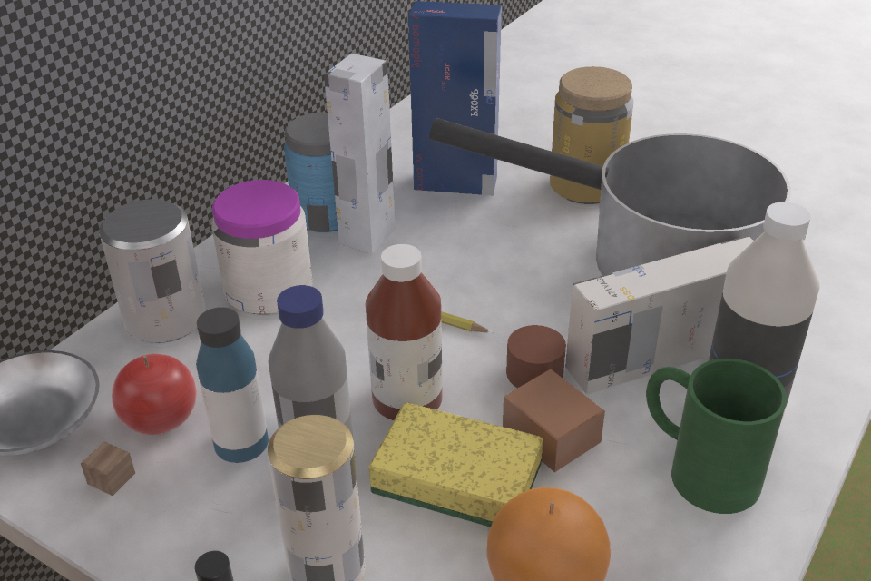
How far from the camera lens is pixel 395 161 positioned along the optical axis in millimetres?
1139

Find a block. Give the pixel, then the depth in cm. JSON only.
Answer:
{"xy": [108, 468], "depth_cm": 74.5}

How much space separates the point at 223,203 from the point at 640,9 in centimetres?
82.8

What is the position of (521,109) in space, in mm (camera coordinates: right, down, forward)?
(106, -223, 1231)

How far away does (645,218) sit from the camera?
0.872 meters

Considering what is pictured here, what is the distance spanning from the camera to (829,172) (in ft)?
3.626

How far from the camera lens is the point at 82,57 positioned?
3.130 ft

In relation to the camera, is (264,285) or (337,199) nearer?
(264,285)

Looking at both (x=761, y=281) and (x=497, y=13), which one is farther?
(x=497, y=13)

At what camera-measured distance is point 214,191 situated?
118.0 centimetres

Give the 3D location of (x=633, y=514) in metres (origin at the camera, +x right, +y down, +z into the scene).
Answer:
(0.146, 0.165, 0.737)

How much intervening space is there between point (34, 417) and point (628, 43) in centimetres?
92.8

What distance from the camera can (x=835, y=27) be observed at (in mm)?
1407

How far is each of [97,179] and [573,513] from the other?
629 millimetres

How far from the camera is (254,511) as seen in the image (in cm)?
74.4

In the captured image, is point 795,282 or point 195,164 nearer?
point 795,282

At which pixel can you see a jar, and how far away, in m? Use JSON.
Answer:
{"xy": [260, 243], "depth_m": 0.871}

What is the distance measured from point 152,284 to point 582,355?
367 millimetres

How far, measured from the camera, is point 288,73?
4.023 ft
